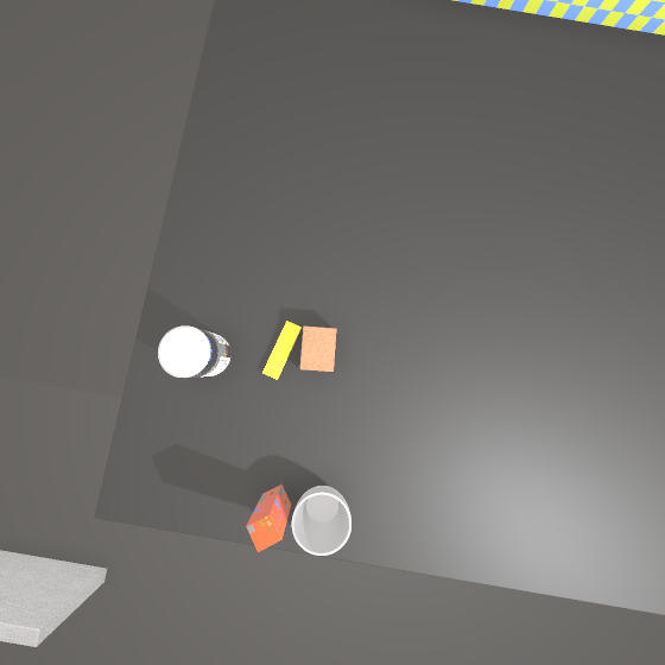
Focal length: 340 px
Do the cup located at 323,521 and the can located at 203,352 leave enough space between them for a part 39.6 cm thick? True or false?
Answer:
False.
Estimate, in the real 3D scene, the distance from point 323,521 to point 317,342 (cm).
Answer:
29.5 cm.
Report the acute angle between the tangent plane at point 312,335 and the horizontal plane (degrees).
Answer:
0 deg.
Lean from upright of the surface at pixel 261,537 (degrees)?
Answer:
90 deg.
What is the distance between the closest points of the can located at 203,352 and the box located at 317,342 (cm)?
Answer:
12.3 cm.
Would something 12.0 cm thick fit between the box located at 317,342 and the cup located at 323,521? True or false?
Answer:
True.
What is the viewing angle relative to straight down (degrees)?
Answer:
6 deg.
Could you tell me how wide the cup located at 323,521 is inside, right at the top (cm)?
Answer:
8.1 cm.
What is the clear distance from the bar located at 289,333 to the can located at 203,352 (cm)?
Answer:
6.1 cm.
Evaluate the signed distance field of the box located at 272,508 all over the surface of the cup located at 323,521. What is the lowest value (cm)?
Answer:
0.8 cm.
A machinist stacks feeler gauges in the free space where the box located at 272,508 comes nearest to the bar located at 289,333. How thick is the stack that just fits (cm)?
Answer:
17.3 cm.
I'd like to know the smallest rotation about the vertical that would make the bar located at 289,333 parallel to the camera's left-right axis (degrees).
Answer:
66 deg.
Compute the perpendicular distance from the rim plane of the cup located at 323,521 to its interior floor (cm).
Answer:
6.6 cm.
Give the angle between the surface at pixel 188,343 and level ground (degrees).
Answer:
0 deg.
